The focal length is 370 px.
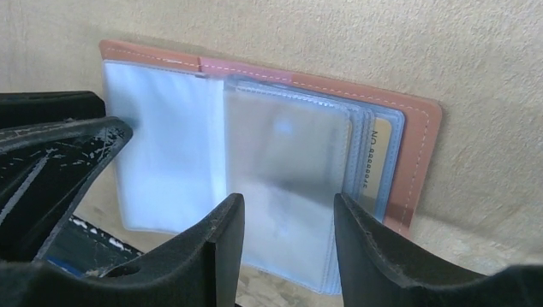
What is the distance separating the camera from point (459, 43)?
0.12 m

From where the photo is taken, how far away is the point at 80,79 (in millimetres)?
214

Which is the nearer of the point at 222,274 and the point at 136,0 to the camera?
the point at 222,274

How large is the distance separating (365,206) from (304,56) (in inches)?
2.61

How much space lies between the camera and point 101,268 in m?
0.29

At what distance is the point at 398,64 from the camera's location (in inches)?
5.05

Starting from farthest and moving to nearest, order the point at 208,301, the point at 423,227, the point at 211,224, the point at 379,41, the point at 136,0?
the point at 136,0 > the point at 423,227 > the point at 379,41 > the point at 211,224 > the point at 208,301

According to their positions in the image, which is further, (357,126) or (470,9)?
(357,126)

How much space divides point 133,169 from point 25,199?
0.182 feet

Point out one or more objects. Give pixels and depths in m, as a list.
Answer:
- gold credit card (369, 160): 0.145 m

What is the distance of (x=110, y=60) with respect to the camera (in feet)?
0.61

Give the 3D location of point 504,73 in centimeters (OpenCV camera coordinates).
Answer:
(7.4, -2.5, 11.4)

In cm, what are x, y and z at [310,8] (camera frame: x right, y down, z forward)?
(1.4, -5.3, 13.5)

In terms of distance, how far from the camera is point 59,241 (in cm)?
30.9

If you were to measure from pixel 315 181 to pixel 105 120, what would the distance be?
96 millimetres

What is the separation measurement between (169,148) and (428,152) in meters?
0.12

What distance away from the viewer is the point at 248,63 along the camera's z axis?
157 mm

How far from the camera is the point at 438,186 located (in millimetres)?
139
